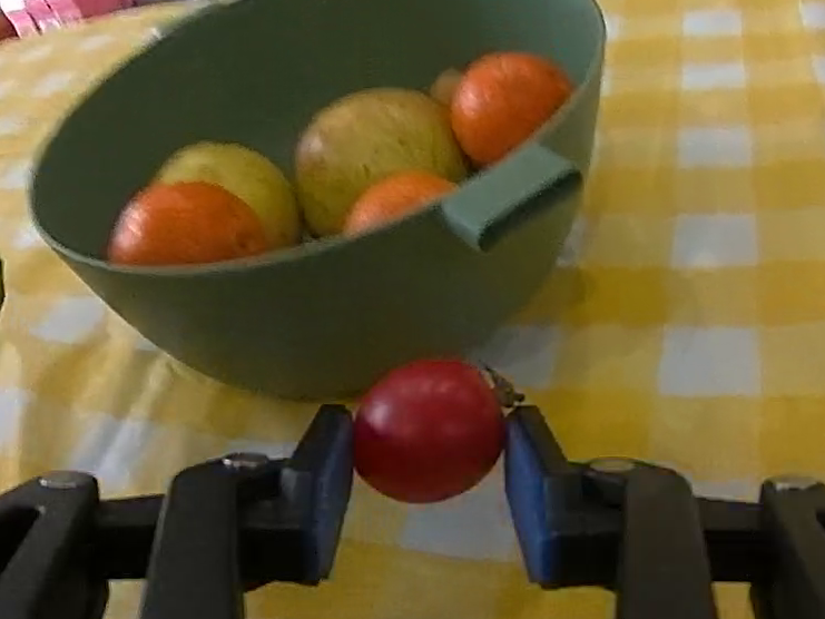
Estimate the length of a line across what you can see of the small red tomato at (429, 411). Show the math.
Actual size ~ 2.5 cm
Opposite edges: (428, 360), (431, 503)
Apparent size = sqrt((431 - 428)**2 + (503 - 360)**2) = 143 px
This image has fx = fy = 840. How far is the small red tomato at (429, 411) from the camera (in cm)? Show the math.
Distance = focal length * actual size / apparent size = 840 * 2.5 / 143 = 14.7 cm
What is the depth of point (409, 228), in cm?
19.2
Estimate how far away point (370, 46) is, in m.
0.348
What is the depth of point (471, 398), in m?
0.140
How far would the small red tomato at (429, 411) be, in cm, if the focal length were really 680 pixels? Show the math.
Distance = focal length * actual size / apparent size = 680 * 2.5 / 143 = 11.9 cm
